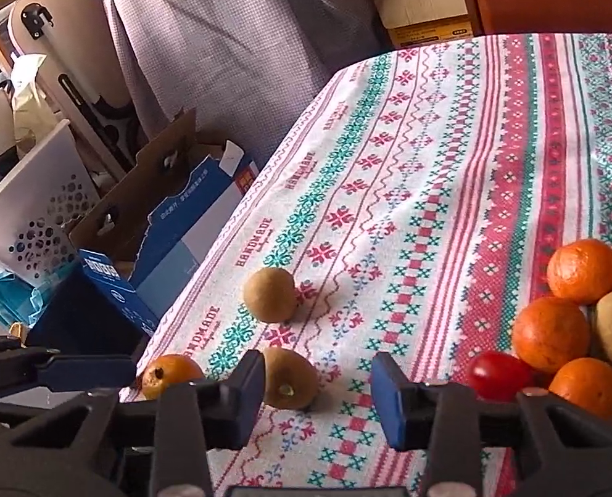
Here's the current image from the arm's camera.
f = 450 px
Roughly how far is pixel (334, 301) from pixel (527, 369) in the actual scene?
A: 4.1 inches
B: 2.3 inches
A: 4.1 inches

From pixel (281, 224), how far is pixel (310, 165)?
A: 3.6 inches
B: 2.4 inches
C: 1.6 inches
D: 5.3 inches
B: 2.4 inches

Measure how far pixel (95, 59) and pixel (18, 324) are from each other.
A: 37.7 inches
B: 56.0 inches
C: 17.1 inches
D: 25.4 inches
C: 17.1 inches

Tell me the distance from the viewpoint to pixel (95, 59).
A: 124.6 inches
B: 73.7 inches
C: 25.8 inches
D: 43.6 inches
C: 25.8 inches

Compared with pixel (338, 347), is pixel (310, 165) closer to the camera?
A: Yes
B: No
B: No

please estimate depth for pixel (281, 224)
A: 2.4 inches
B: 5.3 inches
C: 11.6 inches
C: 11.6 inches

